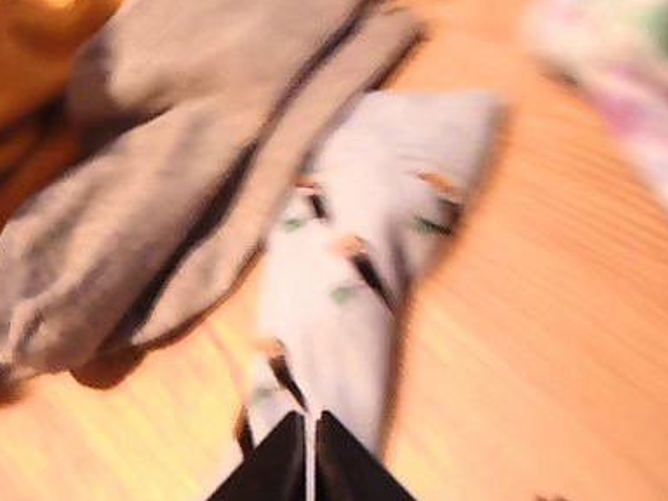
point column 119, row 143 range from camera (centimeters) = 29.3
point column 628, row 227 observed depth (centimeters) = 25.7
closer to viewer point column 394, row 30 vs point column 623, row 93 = point column 623, row 93
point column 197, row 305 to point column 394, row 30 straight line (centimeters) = 12.9
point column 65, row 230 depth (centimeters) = 26.5
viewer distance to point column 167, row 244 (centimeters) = 27.0
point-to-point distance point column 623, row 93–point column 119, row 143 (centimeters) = 17.4
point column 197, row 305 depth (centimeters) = 27.3
